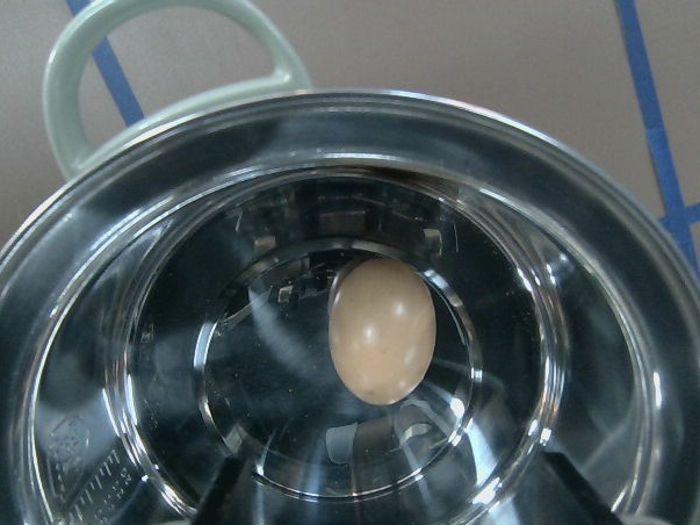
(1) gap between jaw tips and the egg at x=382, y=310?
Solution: It measures 8.7 centimetres.
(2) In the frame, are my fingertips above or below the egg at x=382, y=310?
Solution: In the frame, the fingertips are below the egg at x=382, y=310.
